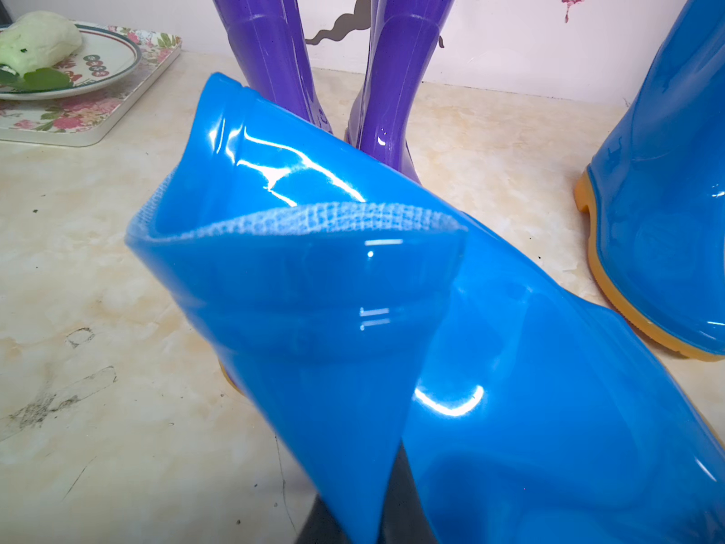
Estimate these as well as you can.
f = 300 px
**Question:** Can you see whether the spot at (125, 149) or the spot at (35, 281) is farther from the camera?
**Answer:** The spot at (125, 149).

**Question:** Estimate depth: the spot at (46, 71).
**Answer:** 32.3cm.

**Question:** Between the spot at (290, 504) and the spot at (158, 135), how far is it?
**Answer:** 35.8cm.

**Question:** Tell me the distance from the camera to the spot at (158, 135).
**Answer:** 32.9cm.

